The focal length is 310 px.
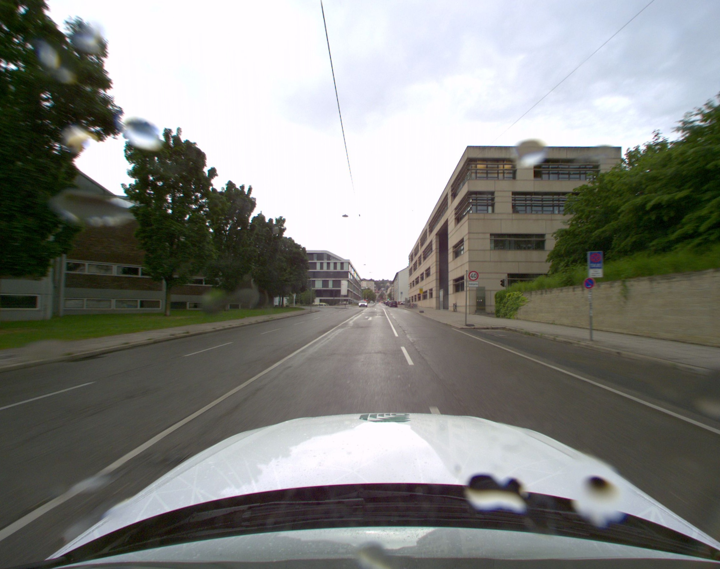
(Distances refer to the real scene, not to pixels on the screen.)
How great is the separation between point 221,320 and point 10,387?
17.0 metres

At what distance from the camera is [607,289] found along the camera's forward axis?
12.9 m

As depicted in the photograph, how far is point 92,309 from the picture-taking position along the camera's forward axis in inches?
1036

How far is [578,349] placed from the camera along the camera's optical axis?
31.3ft

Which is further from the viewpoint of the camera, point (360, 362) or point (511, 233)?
point (511, 233)

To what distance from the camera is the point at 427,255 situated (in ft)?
210

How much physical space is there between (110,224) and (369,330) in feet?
83.9

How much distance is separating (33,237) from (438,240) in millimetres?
46272

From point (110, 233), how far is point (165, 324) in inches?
605

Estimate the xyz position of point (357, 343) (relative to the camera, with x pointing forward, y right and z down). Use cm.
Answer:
(1068, -5, 206)

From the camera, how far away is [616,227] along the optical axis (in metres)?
15.3

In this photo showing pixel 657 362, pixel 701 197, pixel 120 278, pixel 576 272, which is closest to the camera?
pixel 657 362

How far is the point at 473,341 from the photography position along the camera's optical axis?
11.3 metres

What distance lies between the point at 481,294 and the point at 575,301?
15871 millimetres

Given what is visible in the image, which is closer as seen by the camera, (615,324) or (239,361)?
(239,361)

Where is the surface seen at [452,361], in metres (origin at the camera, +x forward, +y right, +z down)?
(7.26, 2.28, 1.85)

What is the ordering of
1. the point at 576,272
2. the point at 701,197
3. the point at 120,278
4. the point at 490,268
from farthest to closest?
the point at 490,268, the point at 120,278, the point at 576,272, the point at 701,197

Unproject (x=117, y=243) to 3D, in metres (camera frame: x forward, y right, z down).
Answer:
(27.69, -20.45, -3.40)

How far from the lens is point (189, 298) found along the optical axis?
123ft

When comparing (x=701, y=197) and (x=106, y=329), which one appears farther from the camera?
(x=106, y=329)

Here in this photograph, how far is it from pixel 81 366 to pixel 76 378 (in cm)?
166

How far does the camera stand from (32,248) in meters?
15.5

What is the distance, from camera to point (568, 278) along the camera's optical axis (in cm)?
1597
